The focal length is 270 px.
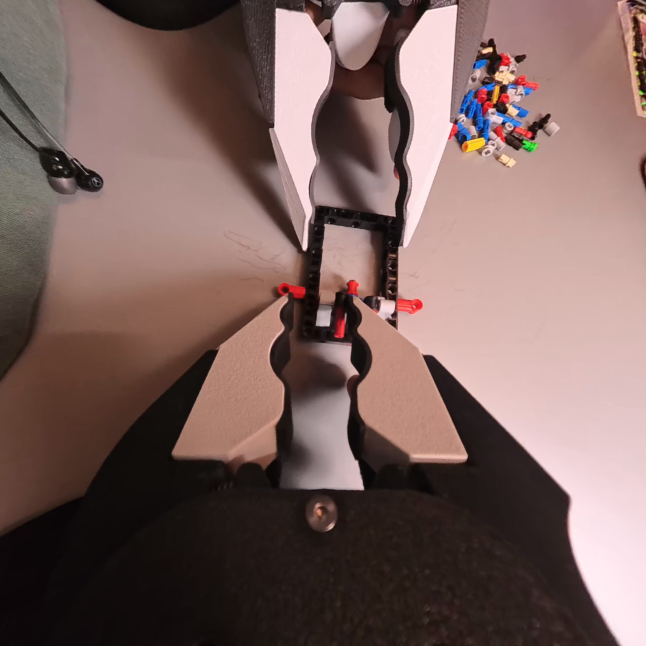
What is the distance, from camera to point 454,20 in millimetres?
115

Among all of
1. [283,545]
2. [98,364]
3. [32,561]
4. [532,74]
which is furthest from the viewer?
[532,74]

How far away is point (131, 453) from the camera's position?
6.3 centimetres

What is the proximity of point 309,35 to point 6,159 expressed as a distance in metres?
0.16

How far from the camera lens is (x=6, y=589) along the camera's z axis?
102mm

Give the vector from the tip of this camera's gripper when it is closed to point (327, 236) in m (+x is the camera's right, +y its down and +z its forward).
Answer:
(0.003, -0.043, 0.028)

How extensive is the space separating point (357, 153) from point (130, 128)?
153 mm

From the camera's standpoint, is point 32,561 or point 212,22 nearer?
point 32,561

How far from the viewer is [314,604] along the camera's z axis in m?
0.04

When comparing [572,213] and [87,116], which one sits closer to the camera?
[87,116]

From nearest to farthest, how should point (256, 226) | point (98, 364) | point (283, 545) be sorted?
point (283, 545) < point (98, 364) < point (256, 226)

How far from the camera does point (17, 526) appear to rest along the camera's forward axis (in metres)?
0.12

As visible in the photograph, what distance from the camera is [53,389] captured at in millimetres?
137

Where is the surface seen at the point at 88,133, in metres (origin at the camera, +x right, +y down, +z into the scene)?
(-0.149, -0.121, 0.172)

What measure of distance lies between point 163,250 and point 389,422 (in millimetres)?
161

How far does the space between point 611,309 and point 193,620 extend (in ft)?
0.94

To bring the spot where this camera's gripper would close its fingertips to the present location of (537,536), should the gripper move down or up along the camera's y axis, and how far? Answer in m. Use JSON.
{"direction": "down", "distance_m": 0.054}

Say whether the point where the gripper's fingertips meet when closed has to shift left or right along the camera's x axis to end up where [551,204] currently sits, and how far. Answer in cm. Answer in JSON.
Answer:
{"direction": "right", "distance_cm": 18.2}

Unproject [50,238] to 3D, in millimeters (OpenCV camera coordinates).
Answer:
(-155, -48, 154)

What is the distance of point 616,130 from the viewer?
24.8 cm

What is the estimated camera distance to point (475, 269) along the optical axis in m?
0.19

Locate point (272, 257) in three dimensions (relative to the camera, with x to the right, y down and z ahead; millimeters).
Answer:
(-32, -42, 171)

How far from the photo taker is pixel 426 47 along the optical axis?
0.389ft

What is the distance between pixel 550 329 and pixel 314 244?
0.17m

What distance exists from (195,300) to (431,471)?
0.479 ft

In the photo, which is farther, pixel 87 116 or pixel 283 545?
pixel 87 116

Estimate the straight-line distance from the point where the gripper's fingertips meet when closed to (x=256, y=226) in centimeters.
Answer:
6.8
